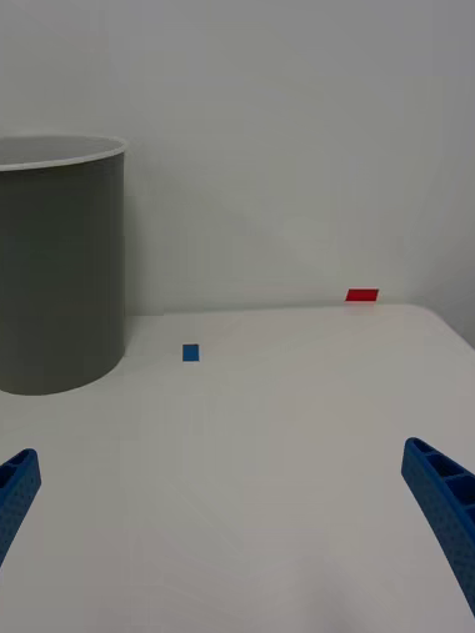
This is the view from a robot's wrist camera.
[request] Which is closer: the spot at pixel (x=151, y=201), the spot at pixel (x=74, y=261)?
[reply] the spot at pixel (x=74, y=261)
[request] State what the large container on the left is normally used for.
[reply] Holding trash or other items
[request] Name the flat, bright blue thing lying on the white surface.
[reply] A small blue square
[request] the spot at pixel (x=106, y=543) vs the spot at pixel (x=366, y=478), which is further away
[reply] the spot at pixel (x=366, y=478)
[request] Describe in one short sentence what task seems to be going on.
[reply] The open gripper is held over a mostly empty white table, but the exact task isn't clear.
